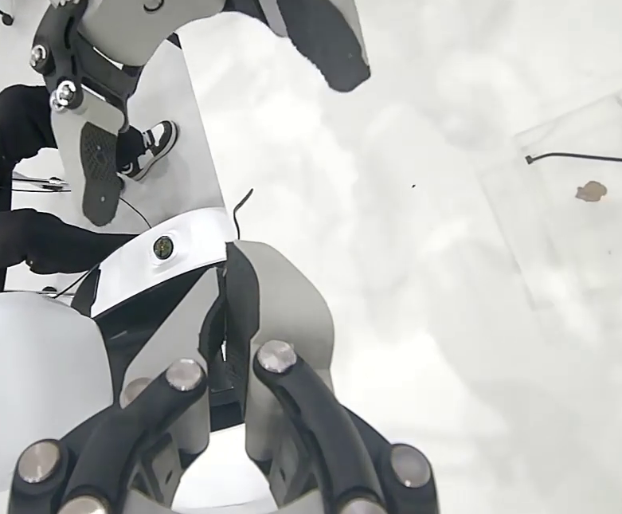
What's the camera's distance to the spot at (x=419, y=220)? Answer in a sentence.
The range from the camera to the spot at (x=419, y=220) is 28.4 cm.

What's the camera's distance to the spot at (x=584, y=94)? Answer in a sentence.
The range from the camera to the spot at (x=584, y=94) is 24.5 cm.

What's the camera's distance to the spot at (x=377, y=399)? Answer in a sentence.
The range from the camera to the spot at (x=377, y=399) is 29.0 cm.

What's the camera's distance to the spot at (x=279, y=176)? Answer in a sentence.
The range from the camera to the spot at (x=279, y=176) is 33.9 cm.

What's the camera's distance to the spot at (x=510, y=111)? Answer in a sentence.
The range from the camera to the spot at (x=510, y=111) is 26.2 cm.

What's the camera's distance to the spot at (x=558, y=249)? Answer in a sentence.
The range from the camera to the spot at (x=558, y=249) is 24.8 cm.

